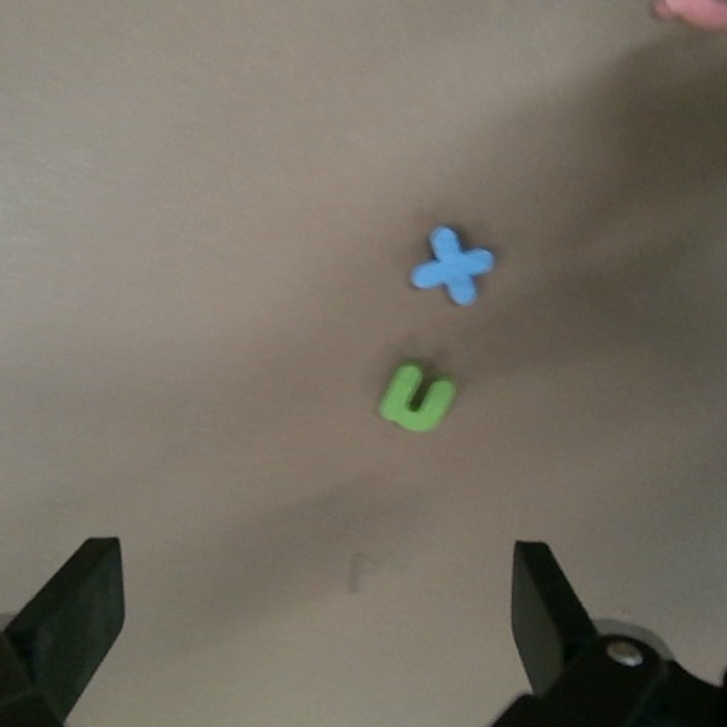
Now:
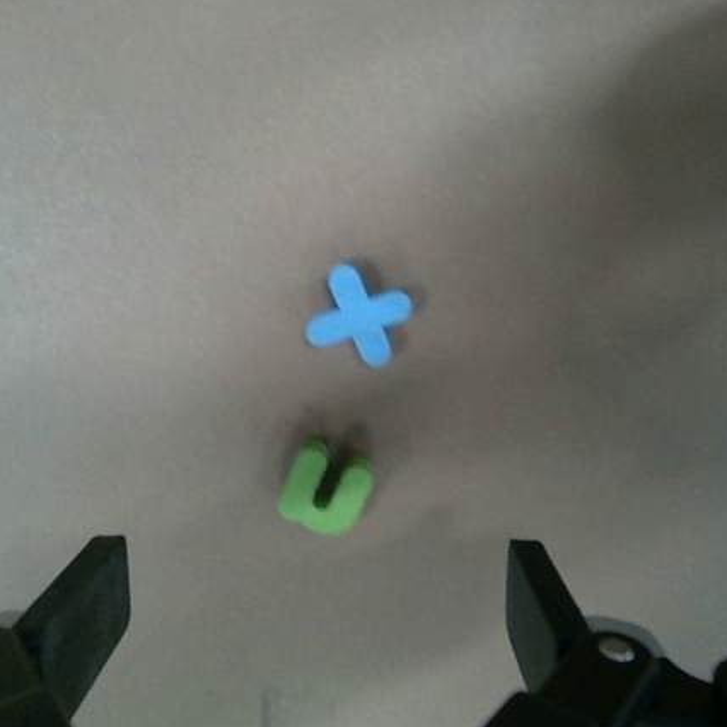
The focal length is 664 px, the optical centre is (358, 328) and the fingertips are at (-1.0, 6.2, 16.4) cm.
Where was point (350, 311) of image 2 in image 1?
[446, 262]
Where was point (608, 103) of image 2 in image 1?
[628, 100]
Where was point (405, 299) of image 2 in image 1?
[487, 255]
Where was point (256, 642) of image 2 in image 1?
[352, 515]
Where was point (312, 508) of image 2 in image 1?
[406, 411]
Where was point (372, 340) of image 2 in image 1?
[461, 285]
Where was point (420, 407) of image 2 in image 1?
[497, 335]
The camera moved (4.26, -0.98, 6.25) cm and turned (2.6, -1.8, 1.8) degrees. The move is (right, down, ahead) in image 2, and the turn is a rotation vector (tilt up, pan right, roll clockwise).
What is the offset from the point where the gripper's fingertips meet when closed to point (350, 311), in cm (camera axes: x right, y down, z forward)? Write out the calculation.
Match in image 1: (446, 262)
Lens distortion: small
With the camera's turn undone = (446, 262) rotated by (-2.6, 1.8, -1.8) degrees = (465, 289)
Disparity in x = 465 − 350 = 115 px
Pixels from centre = 465 − 358 = 107 px
Depth = (focal length × move right − pixels from centre × move ahead) ÷ disparity = (664 × 4.26 − 107 × 6.25) ÷ 115 = (2828.64 − 668.75) ÷ 115 = 2159.89 ÷ 115 = 18.8 cm
Right of the camera = (x − centre x) × depth ÷ focal length = (350 − 358) × 18.8 ÷ 664 = -0.2 cm
Down from the camera = (y − centre y) × depth ÷ focal length = (311 − 328) × 18.8 ÷ 664 = -0.5 cm
Offset = (right, down, depth) − fingertips = (-0.2, -0.5, 18.8) − (-1.0, 6.2, 16.4) = (0.8, -6.7, 2.4) cm
If I closed now, would that point be between the fingertips? no
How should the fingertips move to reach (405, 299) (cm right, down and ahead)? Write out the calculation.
Match in image 1: (487, 255)
Lens distortion: small
With the camera's turn undone = (487, 255) rotated by (-2.6, 1.8, -1.8) degrees = (506, 281)
Disparity in x = 506 − 405 = 101 px
Pixels from centre = 506 − 358 = 148 px
Depth = (focal length × move right − pixels from centre × move ahead) ÷ disparity = (664 × 4.26 − 148 × 6.25) ÷ 101 = (2828.64 − 925) ÷ 101 = 1903.64 ÷ 101 = 18.8 cm
Right of the camera = (x − centre x) × depth ÷ focal length = (405 − 358) × 18.8 ÷ 664 = 1.3 cm
Down from the camera = (y − centre y) × depth ÷ focal length = (299 − 328) × 18.8 ÷ 664 = -0.8 cm
Offset = (right, down, depth) − fingertips = (1.3, -0.8, 18.8) − (-1.0, 6.2, 16.4) = (2.3, -7.0, 2.4) cm
If I closed now, would that point be between the fingertips? no
